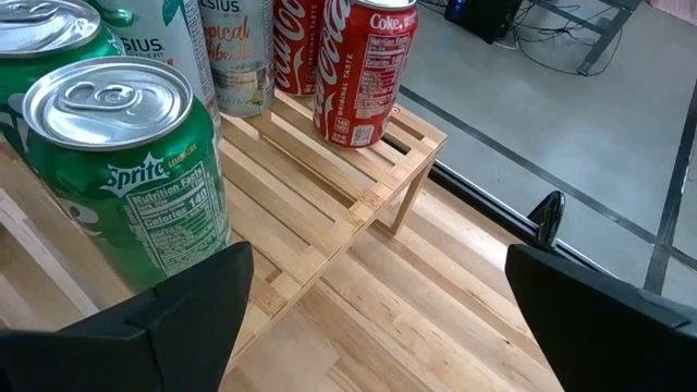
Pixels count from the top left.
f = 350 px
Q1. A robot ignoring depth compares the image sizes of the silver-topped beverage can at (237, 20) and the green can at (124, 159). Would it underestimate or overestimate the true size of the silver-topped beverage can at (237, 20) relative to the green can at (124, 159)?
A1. underestimate

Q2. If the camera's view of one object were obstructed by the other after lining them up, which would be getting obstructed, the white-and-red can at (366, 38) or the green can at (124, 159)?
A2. the white-and-red can

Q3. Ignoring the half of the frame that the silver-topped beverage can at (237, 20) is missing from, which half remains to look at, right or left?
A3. left

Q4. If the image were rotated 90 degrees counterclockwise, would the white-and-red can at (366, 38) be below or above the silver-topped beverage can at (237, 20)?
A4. above

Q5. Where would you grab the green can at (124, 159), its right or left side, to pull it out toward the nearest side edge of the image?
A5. left

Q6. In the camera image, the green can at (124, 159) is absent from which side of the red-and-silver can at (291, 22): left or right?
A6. right

